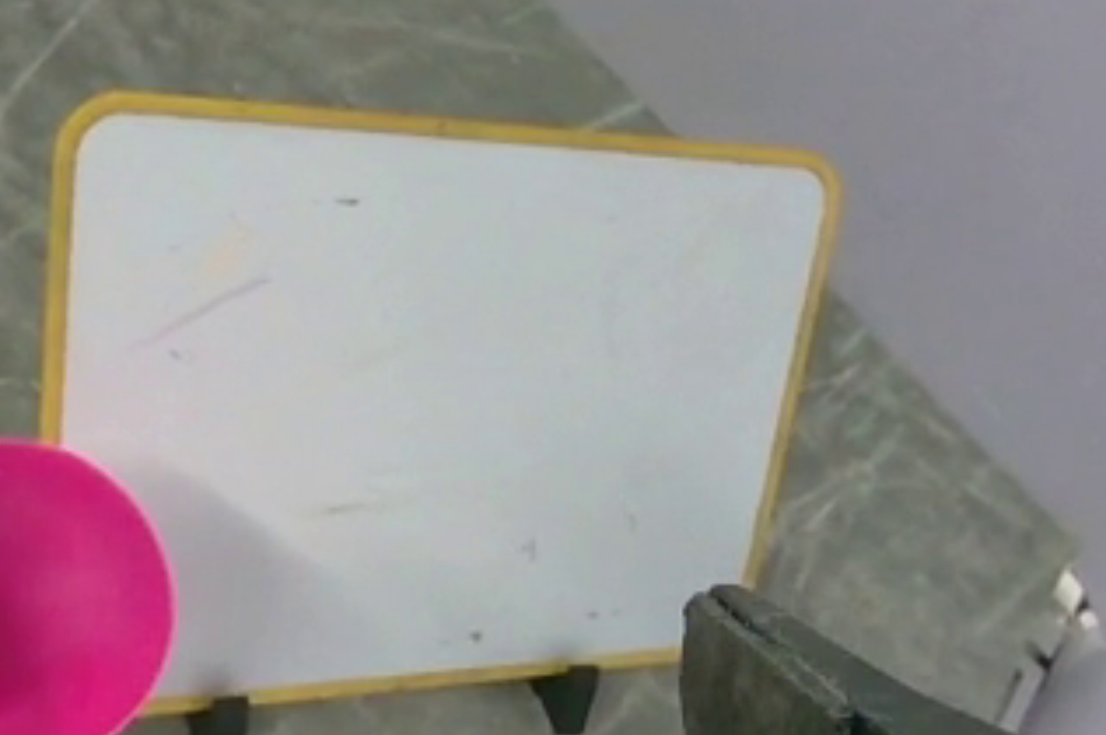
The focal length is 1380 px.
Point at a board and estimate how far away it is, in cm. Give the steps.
Location: (435, 390)
Endpoints: (403, 683), (449, 125)
Size in pixels = sqrt((449 - 403)^2 + (683 - 125)^2) = 560 px
Physical size ≈ 20.7 cm
Distance = focal length * physical size / size in pixels = 1380 * 20.7 / 560 = 51.0 cm
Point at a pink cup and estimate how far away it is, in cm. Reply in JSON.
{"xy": [47, 554], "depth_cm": 40.5}
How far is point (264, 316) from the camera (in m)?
0.450
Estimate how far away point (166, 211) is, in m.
0.426
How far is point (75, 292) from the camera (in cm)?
42.2
